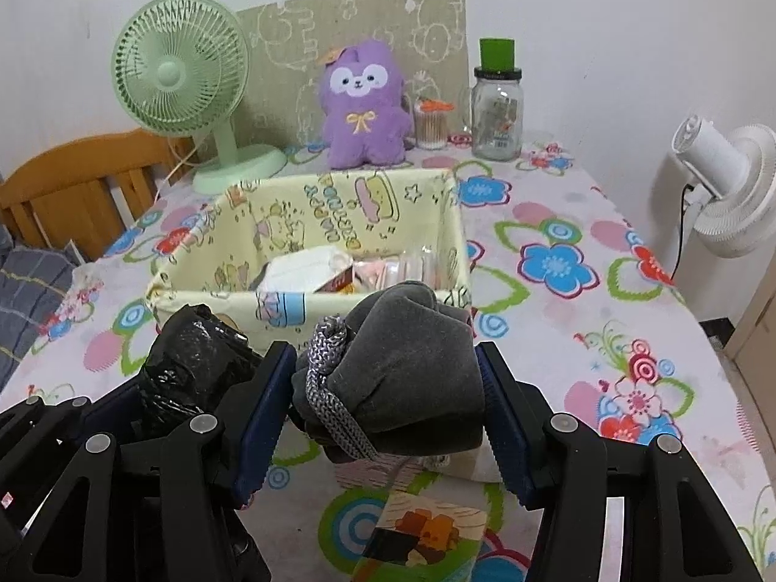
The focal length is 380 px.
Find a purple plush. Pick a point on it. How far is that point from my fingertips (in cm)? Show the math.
Where the fingertips would meet: pixel (385, 358), depth ≈ 12.9 cm
Purple plush: pixel (360, 91), depth ≈ 54.0 cm
Ahead = object depth − fingertip depth = 54.0 − 12.9 = 41.1 cm
Right of the fingertips ≈ -3.5 cm
Down from the fingertips ≈ -28.8 cm
Distance = √(ahead² + right² + down²) = √(41.1² + (-3.5)² + (-28.8)²) = 50.3 cm
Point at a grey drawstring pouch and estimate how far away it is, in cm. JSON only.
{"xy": [408, 376], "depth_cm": 9.4}
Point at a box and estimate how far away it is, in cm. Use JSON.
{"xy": [367, 212], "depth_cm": 32.0}
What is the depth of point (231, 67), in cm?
43.6
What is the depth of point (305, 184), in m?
0.313
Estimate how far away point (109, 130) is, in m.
0.673
